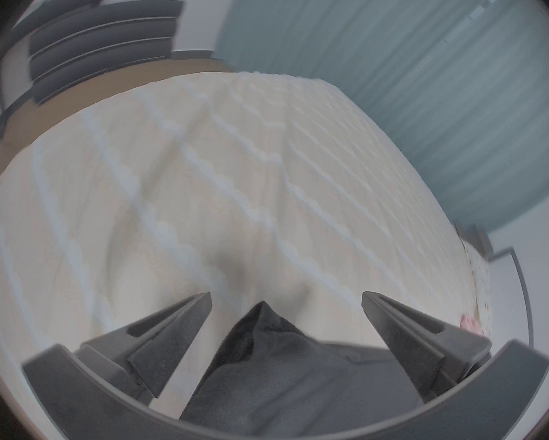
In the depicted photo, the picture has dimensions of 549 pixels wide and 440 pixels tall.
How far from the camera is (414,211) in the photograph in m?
0.41

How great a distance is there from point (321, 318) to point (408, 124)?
139.5cm

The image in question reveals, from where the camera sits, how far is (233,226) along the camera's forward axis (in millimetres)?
154

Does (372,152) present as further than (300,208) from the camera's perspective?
Yes

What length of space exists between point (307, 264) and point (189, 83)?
12.84 inches

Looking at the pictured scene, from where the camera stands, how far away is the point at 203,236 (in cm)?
13.7

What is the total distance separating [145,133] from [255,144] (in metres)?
0.14

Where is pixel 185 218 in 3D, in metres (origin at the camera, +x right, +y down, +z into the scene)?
(-0.080, -0.001, 0.137)

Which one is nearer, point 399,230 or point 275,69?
point 399,230

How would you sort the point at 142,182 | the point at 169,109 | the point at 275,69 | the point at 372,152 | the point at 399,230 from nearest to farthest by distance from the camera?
the point at 142,182
the point at 169,109
the point at 399,230
the point at 372,152
the point at 275,69

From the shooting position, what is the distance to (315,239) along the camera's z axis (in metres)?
0.19

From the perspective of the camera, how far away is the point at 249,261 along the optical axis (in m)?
0.14

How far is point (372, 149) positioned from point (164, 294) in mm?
607

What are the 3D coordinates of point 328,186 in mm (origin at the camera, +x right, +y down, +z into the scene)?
(84, -52, 246)

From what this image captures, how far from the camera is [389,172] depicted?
1.442 feet

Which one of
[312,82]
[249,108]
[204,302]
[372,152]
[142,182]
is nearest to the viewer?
[204,302]

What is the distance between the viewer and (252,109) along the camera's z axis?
0.25 meters

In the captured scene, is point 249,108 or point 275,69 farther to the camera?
point 275,69

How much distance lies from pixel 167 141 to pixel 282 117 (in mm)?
211

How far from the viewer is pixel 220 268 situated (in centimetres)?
13.2

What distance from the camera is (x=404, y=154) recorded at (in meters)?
0.99

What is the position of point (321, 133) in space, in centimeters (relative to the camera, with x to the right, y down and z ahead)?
(10.1, -19.2, 32.8)

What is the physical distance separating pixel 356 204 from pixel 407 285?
0.589ft
